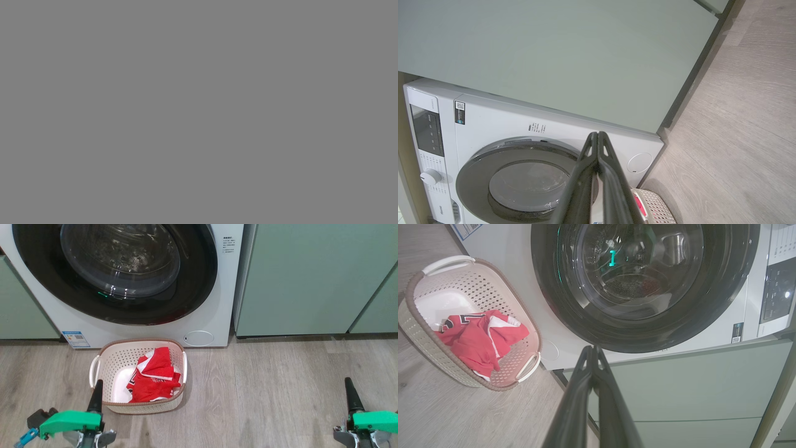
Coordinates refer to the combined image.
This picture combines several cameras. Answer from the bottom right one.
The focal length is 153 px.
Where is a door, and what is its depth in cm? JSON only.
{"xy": [725, 286], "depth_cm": 33.7}
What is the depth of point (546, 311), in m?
0.514
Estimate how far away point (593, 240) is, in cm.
40.4
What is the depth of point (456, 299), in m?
0.427
